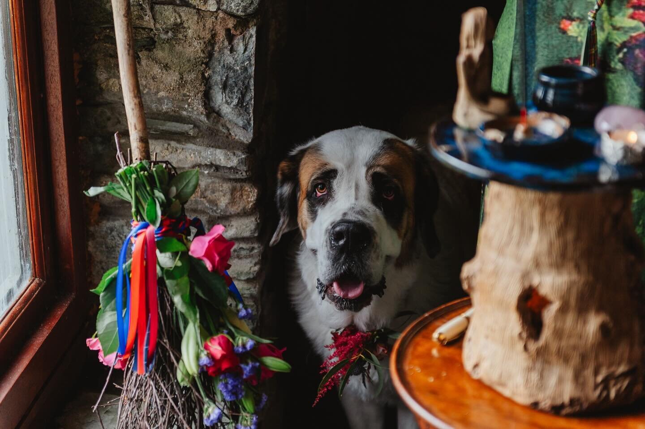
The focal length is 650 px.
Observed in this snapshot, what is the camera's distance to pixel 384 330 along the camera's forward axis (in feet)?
5.26

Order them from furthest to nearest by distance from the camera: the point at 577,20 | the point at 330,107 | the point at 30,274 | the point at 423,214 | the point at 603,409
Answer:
the point at 330,107, the point at 423,214, the point at 30,274, the point at 577,20, the point at 603,409

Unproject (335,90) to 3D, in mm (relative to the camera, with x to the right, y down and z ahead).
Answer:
(46, -436, 2289)

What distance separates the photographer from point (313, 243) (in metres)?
1.65

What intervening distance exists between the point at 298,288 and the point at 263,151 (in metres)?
0.43

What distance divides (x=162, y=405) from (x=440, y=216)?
0.98 m

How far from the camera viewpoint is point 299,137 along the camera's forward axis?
2.12 meters

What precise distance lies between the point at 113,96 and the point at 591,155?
3.66 ft

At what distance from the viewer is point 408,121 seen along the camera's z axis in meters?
2.27

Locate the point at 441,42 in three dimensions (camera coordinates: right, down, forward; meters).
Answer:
(0.44, -0.64, 2.43)

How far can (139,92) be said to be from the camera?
126 centimetres

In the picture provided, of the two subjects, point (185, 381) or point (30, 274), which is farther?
point (30, 274)

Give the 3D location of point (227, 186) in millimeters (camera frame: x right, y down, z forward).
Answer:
(-224, -67, 1542)

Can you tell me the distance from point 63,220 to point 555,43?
1.11 meters

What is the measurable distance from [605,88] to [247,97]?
77 cm

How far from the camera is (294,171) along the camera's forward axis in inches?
69.4

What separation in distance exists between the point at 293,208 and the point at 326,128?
2.01 ft

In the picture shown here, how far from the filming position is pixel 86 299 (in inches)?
63.9

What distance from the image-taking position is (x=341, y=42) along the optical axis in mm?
2275

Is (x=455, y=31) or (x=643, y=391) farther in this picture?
(x=455, y=31)

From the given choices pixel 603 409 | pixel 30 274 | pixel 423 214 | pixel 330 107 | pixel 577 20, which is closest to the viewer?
pixel 603 409

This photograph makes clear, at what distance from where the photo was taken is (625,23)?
1.01 meters
